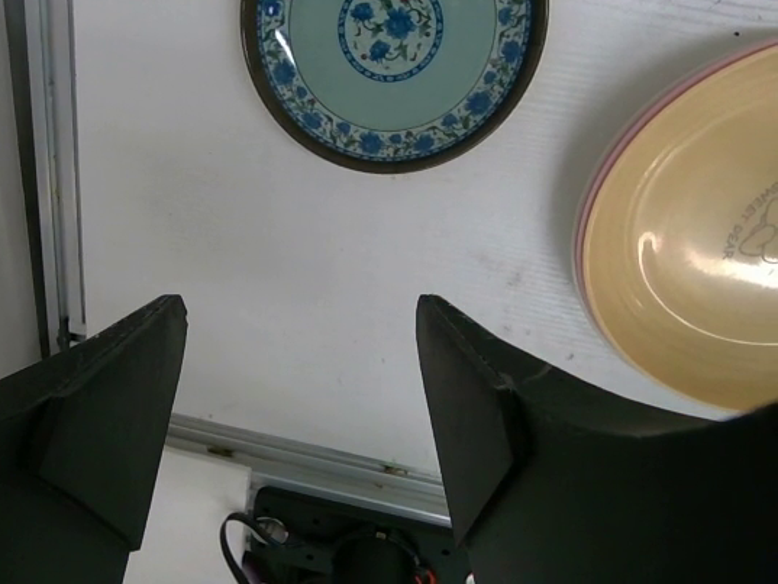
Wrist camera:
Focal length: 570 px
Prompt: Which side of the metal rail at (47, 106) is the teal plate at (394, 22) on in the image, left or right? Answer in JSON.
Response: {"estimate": "right"}

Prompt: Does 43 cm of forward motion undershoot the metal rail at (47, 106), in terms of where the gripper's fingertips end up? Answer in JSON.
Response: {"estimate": false}

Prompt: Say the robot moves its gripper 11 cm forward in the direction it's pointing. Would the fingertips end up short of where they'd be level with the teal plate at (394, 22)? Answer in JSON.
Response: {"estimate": true}

